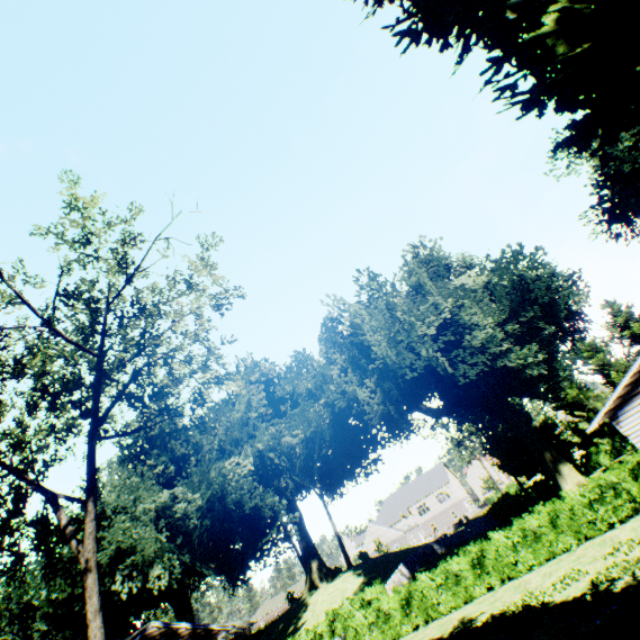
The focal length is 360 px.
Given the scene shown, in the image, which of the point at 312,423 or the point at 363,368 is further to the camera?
the point at 312,423

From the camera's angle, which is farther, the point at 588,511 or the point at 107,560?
the point at 107,560

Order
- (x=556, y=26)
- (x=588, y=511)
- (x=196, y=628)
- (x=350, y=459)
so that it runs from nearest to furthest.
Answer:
1. (x=556, y=26)
2. (x=588, y=511)
3. (x=196, y=628)
4. (x=350, y=459)

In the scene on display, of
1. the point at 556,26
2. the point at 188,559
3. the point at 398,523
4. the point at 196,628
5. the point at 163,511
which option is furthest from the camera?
the point at 398,523

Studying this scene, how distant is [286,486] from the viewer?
40527 millimetres

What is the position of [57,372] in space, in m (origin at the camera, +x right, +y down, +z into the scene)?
(-12.36, 2.50, 16.44)

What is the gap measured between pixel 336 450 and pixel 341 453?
73cm

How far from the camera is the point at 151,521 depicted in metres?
32.1

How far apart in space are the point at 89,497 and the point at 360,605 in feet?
74.5

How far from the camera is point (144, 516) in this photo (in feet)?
103

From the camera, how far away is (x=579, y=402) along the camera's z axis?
43.1m

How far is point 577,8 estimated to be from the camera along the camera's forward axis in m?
5.25

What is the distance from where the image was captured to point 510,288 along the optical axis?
29382 mm

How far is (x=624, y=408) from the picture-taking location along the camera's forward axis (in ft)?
67.4

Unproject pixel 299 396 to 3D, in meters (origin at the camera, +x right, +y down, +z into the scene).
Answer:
(-3.10, 11.50, 53.89)

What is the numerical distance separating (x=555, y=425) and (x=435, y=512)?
36898 millimetres

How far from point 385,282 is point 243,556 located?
3155 cm

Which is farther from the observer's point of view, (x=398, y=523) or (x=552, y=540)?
(x=398, y=523)

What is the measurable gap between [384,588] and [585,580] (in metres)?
18.4

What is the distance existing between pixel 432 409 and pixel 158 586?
90.1 feet

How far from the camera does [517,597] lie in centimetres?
1466

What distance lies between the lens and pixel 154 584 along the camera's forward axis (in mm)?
28129

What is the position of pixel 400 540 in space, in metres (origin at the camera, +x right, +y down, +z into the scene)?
(14.72, 40.33, 66.31)
